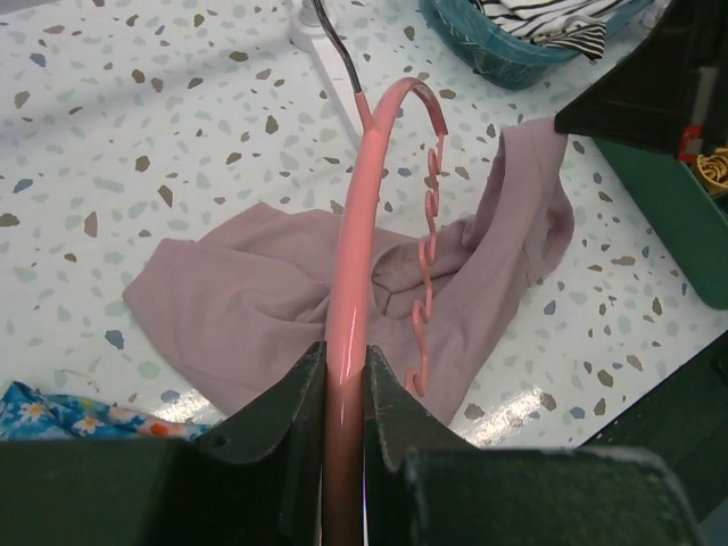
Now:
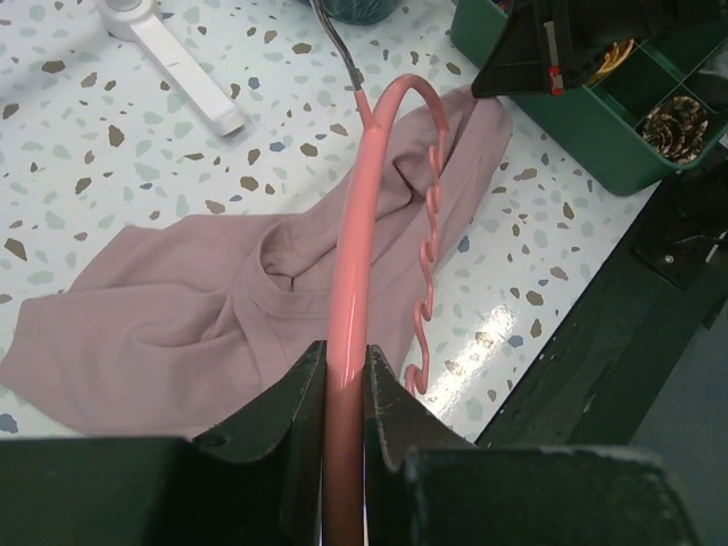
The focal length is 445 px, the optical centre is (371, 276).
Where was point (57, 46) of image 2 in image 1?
[247, 40]
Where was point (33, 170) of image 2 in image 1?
[198, 134]
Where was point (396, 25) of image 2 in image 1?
[535, 96]
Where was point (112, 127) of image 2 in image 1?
[270, 117]
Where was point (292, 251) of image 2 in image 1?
[400, 271]
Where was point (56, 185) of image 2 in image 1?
[212, 152]
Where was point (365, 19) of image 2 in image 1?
[510, 84]
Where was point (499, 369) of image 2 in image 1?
[556, 434]
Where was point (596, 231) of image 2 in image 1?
[681, 333]
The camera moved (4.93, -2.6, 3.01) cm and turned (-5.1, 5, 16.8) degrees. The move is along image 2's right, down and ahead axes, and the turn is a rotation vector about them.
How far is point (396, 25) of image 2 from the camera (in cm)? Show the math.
In image 1: (535, 96)
Lens distortion: small
Without the rotation = (535, 96) rotated by (5.1, -5, -16.8) degrees = (434, 18)
Disparity in x = 434 - 396 = 38 px
Pixels from centre = 434 - 371 = 63 px
Depth = (focal length * move right - pixels from centre * move ahead) / disparity = (445 * 4.93 - 63 * 3.01) / 38 = (2193.85 - 189.63) / 38 = 2004.22 / 38 = 52.7 cm
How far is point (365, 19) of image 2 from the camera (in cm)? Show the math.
In image 1: (510, 84)
Lens distortion: small
Without the rotation = (510, 84) rotated by (5.1, -5, -16.8) degrees = (406, 12)
Disparity in x = 406 - 365 = 41 px
Pixels from centre = 406 - 371 = 35 px
Depth = (focal length * move right - pixels from centre * move ahead) / disparity = (445 * 4.93 - 35 * 3.01) / 41 = (2193.85 - 105.35) / 41 = 2088.5 / 41 = 50.9 cm
